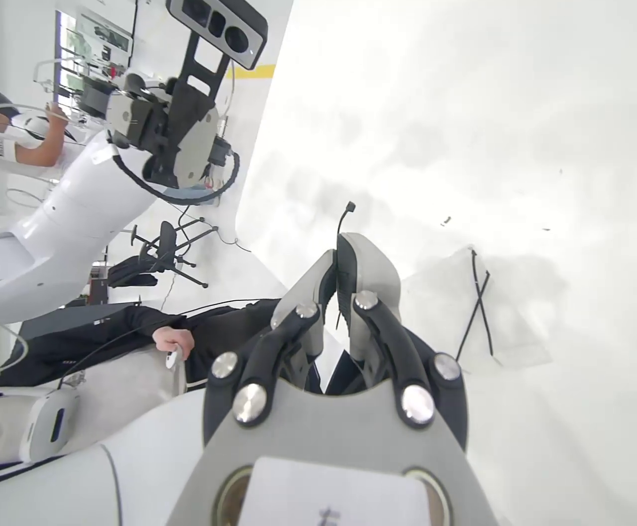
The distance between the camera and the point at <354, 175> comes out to 31.3 centimeters.
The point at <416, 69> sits 26.5 centimeters from the camera.
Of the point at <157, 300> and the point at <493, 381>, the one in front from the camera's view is the point at <493, 381>.
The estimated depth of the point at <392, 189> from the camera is 27.1 centimeters.
